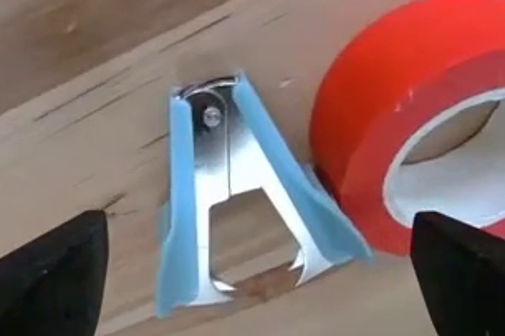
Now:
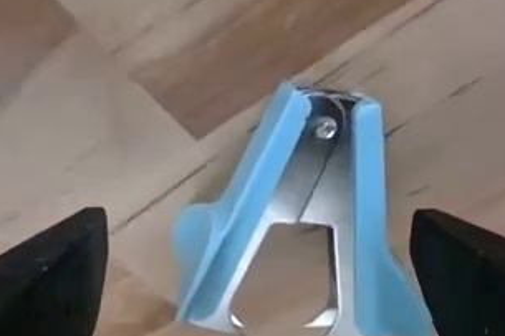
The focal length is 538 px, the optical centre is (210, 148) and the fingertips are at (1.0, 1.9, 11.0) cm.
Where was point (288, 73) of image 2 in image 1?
[72, 72]
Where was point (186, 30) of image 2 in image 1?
out of view
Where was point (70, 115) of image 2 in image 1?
out of view
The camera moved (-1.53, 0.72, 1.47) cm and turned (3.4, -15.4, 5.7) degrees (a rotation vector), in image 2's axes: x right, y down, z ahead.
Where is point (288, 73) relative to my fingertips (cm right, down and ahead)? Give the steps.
In image 1: (72, 72)
Lens distortion: small
With the camera's turn undone = (72, 72) rotated by (-3.4, 15.4, -5.7) degrees = (215, 113)
Disparity in x = 215 - 288 = -73 px
Pixels from centre = 215 - 210 = 5 px
Depth = (focal length * move right - pixels from centre * move ahead) / disparity = (538 * (-1.53) - 5 * 1.47) / (-73) = (-823.14 - 7.35) / (-73) = -830.49 / (-73) = 11.4 cm
Right of the camera = (x - centre x) * depth / focal length = (288 - 210) * 11.4 / 538 = 1.7 cm
Down from the camera = (y - centre y) * depth / focal length = (73 - 148) * 11.4 / 538 = -1.6 cm
From the fingertips = (right, down, depth) - fingertips = (1.7, -1.6, 11.4) - (1.0, 1.9, 11.0) = (0.7, -3.5, 0.4) cm
If I closed now, would that point be between the fingertips? no
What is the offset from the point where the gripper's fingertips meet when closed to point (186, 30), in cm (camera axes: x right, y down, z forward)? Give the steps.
In image 1: out of view, so can't triangulate
Depth by eye ~ 10.5 cm
Right of the camera = (x - centre x) * depth / focal length = (186 - 210) * 10.5 / 538 = -0.5 cm
Down from the camera = (y - centre y) * depth / focal length = (30 - 148) * 10.5 / 538 = -2.3 cm
From the fingertips = (right, down, depth) - fingertips = (-0.5, -2.3, 10.5) - (1.0, 1.9, 11.0) = (-1.5, -4.2, -0.5) cm
If I closed now, would that point be between the fingertips? no
